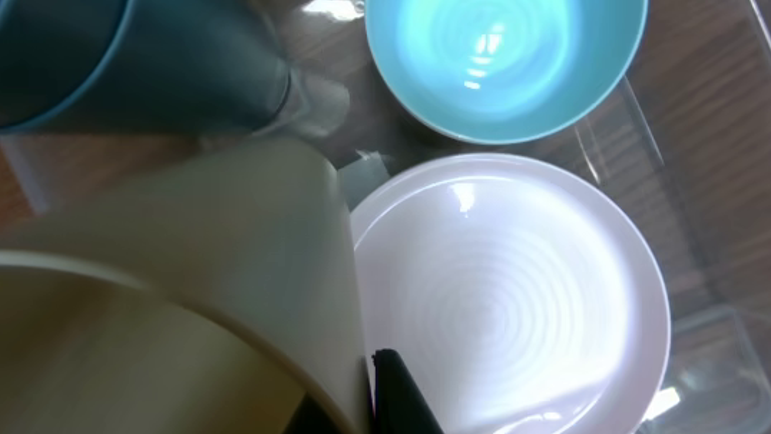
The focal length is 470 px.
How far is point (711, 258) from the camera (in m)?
0.27
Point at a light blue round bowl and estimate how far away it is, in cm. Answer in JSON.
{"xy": [503, 29], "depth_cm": 23.8}
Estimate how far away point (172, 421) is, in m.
0.12
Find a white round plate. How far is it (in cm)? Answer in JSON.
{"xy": [510, 317], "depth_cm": 25.9}
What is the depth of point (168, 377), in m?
0.12
